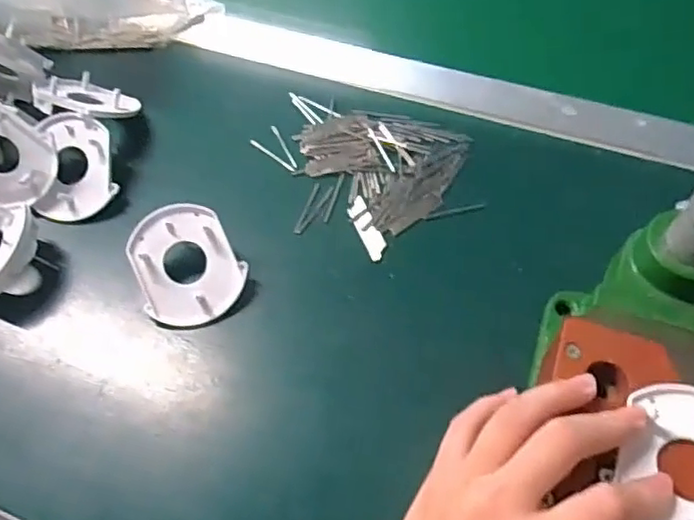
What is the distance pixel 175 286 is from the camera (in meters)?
0.378

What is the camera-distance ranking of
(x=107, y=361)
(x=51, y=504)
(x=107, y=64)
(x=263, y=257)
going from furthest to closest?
(x=107, y=64)
(x=263, y=257)
(x=107, y=361)
(x=51, y=504)

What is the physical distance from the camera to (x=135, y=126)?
47.0cm

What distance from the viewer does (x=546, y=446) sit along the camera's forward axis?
259 mm

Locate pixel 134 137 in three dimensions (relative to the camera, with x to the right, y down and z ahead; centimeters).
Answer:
(-15.7, -9.1, 46.6)

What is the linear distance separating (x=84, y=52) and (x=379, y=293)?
319mm

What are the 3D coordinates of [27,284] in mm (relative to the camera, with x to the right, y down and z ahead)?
(-203, 15, 401)

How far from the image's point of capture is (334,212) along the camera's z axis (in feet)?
1.386

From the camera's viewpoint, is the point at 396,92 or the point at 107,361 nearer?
the point at 107,361

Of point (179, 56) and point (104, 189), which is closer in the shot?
point (104, 189)

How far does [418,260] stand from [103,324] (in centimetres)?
19.5

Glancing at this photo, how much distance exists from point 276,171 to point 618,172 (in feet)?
0.749

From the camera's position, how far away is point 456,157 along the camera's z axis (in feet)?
1.454

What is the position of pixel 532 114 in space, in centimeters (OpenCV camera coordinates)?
(13.2, -10.5, 46.7)

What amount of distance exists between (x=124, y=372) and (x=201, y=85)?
233 mm

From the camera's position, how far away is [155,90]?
0.484m

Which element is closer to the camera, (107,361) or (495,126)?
(107,361)

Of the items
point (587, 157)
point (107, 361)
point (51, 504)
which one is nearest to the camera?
point (51, 504)

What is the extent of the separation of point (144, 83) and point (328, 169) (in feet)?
0.553

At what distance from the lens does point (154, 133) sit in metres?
0.468

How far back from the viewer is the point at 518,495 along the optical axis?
24.8cm

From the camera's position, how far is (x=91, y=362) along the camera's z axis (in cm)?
36.6

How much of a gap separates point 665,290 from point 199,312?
260 mm
